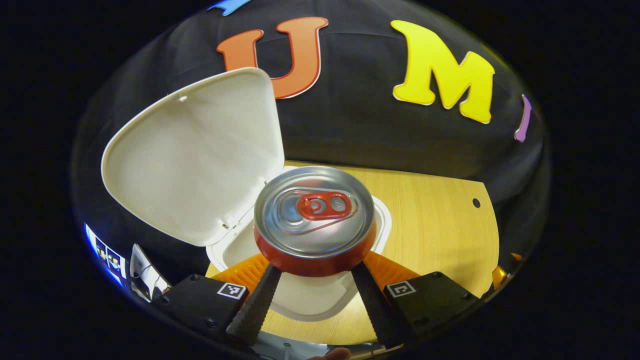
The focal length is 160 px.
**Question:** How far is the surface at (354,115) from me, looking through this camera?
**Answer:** Roughly 0.316 metres.

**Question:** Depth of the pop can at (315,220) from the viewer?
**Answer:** Maybe 0.084 metres.

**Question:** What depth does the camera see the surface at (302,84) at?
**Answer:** 0.276 metres or so.

